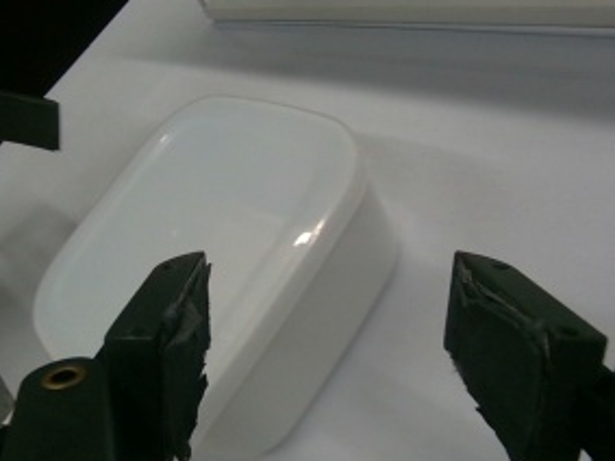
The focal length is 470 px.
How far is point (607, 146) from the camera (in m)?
0.182
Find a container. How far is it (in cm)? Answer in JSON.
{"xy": [224, 244], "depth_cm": 15.7}
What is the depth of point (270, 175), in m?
0.162
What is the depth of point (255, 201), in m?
0.159
